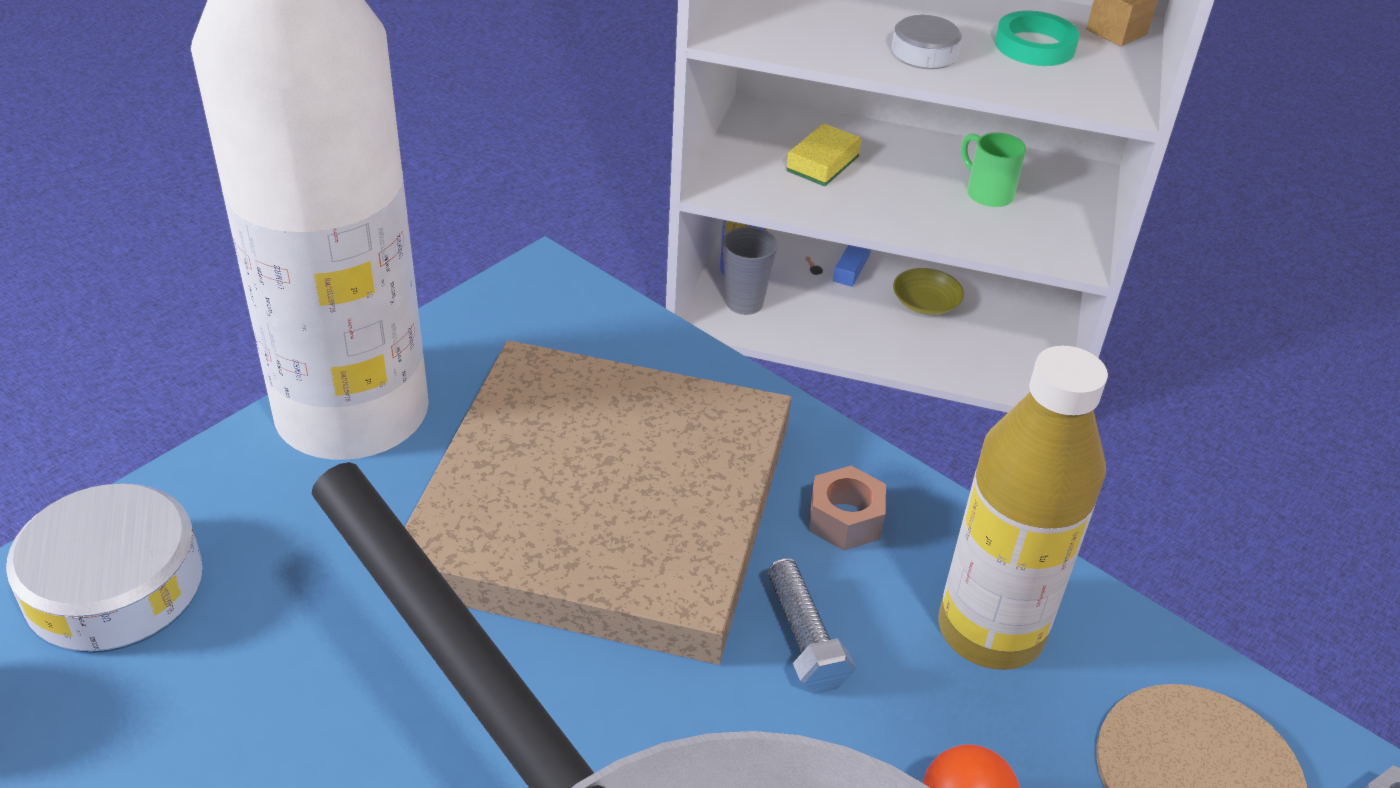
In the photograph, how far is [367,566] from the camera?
0.539m

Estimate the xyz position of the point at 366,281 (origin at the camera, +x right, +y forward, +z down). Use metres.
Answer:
(-0.168, 0.689, -0.057)

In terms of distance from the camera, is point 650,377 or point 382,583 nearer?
point 382,583

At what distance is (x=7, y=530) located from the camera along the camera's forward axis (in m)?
1.709

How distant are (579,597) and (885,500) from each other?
6.91 inches

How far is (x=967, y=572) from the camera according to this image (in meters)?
0.649

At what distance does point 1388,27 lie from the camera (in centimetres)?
292.7

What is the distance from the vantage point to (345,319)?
696mm

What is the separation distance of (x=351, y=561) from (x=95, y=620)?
0.408 ft

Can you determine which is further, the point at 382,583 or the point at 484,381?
the point at 484,381

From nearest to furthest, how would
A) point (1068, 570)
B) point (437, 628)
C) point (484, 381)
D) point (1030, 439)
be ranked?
1. point (437, 628)
2. point (1030, 439)
3. point (1068, 570)
4. point (484, 381)

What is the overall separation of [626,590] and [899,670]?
0.460 feet

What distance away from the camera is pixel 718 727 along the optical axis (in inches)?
25.32

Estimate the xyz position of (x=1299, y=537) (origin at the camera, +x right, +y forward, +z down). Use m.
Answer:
(0.794, 1.808, 0.190)

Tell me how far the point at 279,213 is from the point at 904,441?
1.357 metres

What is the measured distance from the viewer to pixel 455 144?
2.411 metres

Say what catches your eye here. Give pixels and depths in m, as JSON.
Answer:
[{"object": "nut", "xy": [845, 522], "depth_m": 0.716}, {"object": "box", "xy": [604, 498], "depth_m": 0.714}]

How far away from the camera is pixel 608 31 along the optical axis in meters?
2.745
